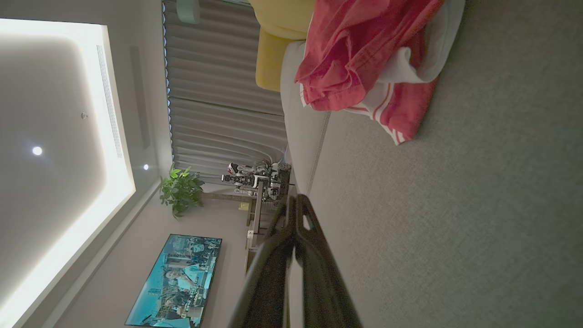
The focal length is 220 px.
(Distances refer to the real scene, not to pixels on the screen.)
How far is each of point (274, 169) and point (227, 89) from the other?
155.9 centimetres

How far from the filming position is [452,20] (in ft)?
0.518

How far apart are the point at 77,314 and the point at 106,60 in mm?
2688

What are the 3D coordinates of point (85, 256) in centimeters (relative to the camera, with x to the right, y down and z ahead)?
(-234.1, 83.7, 246.5)

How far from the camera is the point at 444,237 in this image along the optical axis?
17.0 cm

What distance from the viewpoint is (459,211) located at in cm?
16.0

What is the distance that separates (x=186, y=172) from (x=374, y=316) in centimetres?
394.2

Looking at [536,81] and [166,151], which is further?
[166,151]

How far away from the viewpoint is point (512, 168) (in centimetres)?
13.1

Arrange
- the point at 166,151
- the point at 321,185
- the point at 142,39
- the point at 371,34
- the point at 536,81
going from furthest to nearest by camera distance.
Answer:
the point at 166,151, the point at 142,39, the point at 321,185, the point at 371,34, the point at 536,81

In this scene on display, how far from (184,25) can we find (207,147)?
6.191 feet

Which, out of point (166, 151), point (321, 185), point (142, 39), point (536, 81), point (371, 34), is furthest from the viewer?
point (166, 151)

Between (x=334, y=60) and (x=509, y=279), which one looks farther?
(x=334, y=60)

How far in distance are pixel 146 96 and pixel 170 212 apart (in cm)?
187.4

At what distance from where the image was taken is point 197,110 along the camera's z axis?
12.448 feet

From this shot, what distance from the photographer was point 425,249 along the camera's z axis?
0.185 m

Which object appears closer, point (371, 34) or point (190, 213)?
point (371, 34)

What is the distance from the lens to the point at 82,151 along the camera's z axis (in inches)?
92.10

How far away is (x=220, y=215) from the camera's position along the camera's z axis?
367.0 centimetres

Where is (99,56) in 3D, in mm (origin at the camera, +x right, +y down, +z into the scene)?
(-2100, -1381, 2359)

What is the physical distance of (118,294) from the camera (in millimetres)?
2380

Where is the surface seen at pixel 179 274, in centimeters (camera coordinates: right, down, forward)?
(-134.8, 110.1, 268.2)

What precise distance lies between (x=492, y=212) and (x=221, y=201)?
4.061 m
